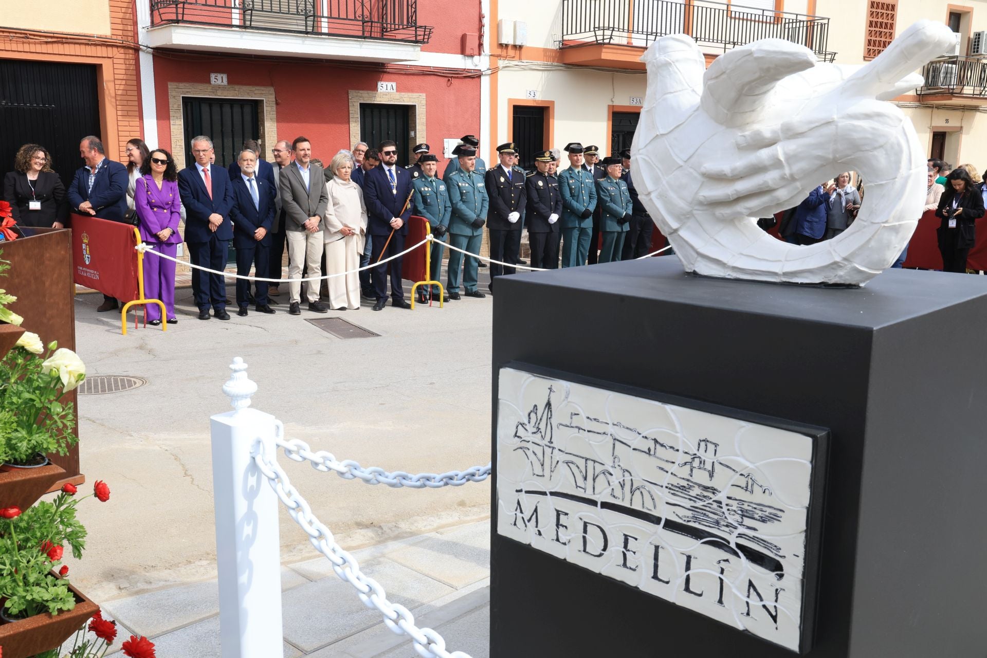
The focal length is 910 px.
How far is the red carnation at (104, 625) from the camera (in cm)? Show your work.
Opposite edges: (91, 618), (116, 635)
Actual span ≈ 8.6 cm
Apparent span = sqrt((116 - 91)^2 + (635 - 618)^2) = 30 px
Distance = focal length * actual span / apparent span = 910 * 8.6 / 30 = 260.9 cm
